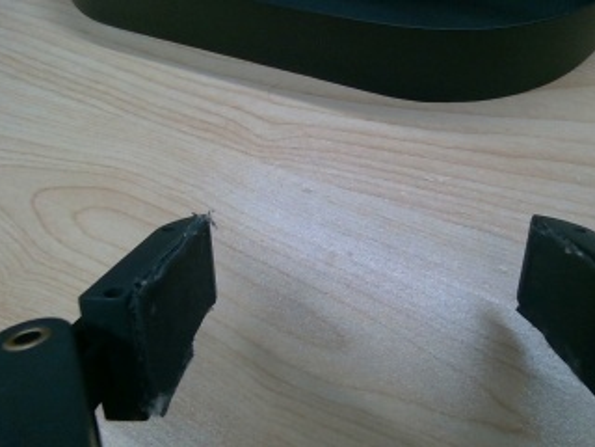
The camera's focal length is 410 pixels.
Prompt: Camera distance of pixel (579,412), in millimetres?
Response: 89 mm.

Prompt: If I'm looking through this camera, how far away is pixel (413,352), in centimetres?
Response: 10.3 cm.

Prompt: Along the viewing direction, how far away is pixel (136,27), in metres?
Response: 0.201 m.

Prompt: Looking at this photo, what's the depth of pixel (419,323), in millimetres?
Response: 107 mm.

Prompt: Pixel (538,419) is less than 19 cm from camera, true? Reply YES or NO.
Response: YES.

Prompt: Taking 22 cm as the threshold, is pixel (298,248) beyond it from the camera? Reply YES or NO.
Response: NO.

